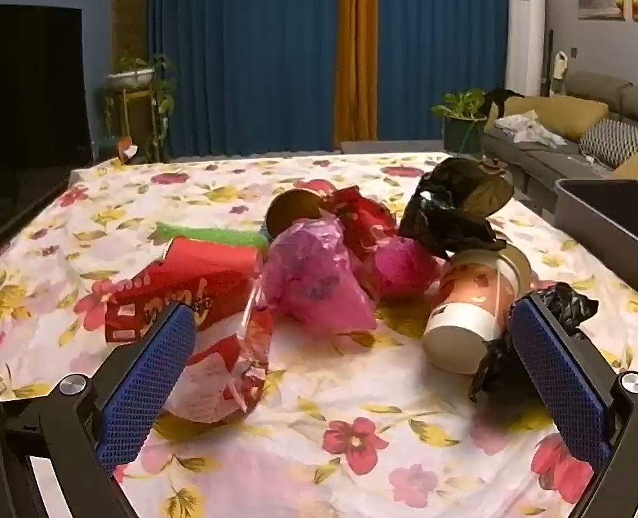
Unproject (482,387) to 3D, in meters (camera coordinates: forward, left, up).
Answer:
(0.238, -0.106, -0.090)

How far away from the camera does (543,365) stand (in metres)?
0.085

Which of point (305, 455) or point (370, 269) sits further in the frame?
point (370, 269)

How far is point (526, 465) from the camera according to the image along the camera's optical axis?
0.640 feet

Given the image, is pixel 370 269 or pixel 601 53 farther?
pixel 601 53

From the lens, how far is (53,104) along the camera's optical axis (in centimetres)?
136.3

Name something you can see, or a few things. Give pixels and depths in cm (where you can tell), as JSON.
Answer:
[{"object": "dark bag", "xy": [456, 204]}, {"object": "paper cup", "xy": [472, 313], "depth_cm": 25.3}, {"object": "pink plastic bag", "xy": [314, 281], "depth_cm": 30.3}, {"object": "red carton", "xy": [179, 294]}, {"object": "crumpled black bag", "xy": [570, 304], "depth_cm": 23.7}, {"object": "floral tablecloth", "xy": [359, 493], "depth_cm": 19.7}]

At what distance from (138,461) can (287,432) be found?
101mm

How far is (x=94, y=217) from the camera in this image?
534 millimetres

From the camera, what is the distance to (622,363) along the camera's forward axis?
24.5 cm

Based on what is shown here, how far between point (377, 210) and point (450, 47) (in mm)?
3377

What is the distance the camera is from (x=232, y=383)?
0.224 m

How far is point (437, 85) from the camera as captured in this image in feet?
10.342

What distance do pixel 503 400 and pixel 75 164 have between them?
6.593 ft

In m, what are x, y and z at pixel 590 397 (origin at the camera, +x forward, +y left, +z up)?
(0.063, -0.053, -0.031)

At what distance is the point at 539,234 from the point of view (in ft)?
1.480

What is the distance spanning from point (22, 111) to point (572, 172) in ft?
8.593

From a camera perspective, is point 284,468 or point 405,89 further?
point 405,89
